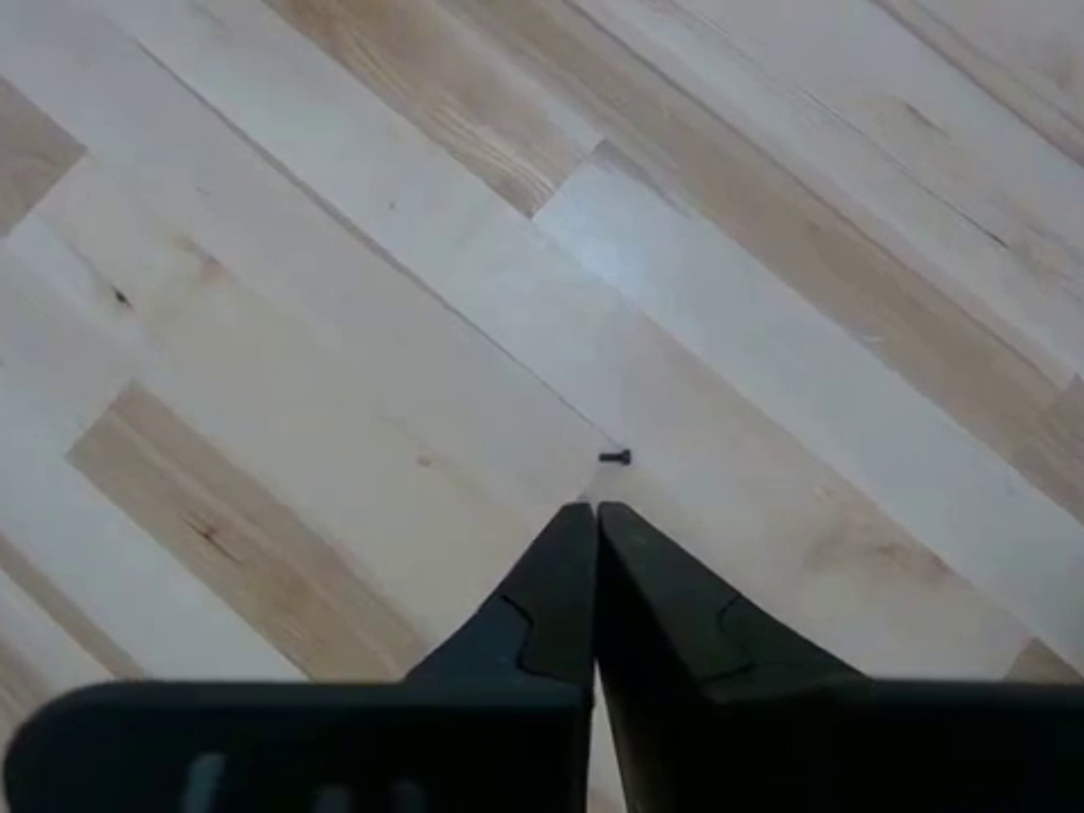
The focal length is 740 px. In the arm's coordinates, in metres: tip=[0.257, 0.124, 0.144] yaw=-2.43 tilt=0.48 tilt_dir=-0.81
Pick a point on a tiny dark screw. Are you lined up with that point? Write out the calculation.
Tiny dark screw: pixel (610, 457)
Going straight down, the gripper lands at: (571, 515)
Offset right in the image ≈ 0.014 m
Offset up in the image ≈ 0.021 m
Image right, in the arm's axes = (cos(yaw), sin(yaw)) = (cos(-2.43), sin(-2.43)) = (-0.757, -0.653)
Image up, in the arm's axes = (-sin(yaw), cos(yaw)) = (0.653, -0.757)
Move = offset right × image right + offset up × image up = 0.014 × (-0.757, -0.653) + 0.021 × (0.653, -0.757) = (0.003, -0.025) m
Goal = tip + move = (0.257, 0.124) + (0.003, -0.025) = (0.260, 0.099) m
Length of the move = √(0.003² + (-0.025)²) = 0.025 m
Lined up (within 0.02 m)? 0.025 ≥ 0.02, so no
